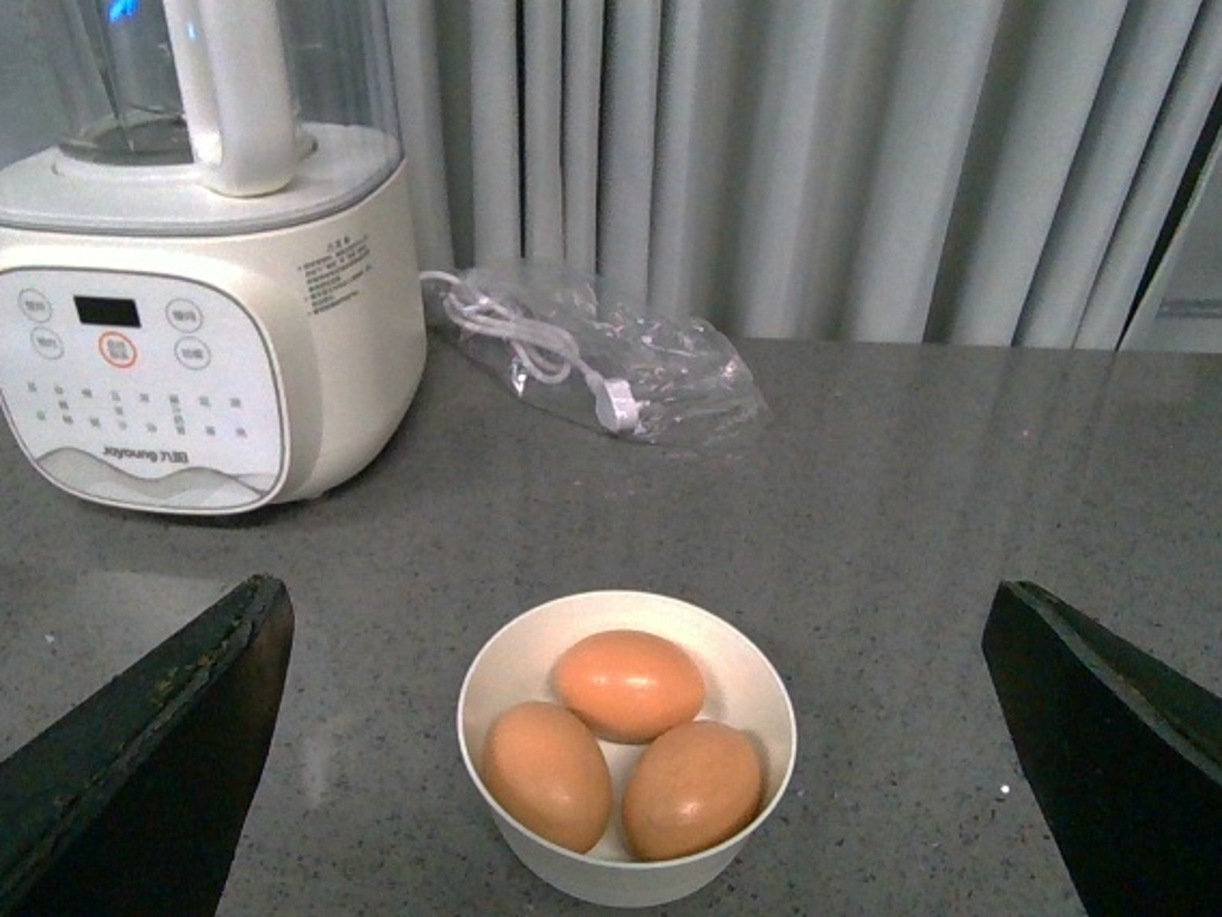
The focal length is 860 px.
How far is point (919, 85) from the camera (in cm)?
58.4
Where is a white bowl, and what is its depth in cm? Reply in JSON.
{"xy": [513, 670], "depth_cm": 33.3}
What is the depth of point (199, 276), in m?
0.37
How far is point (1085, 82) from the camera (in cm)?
55.8
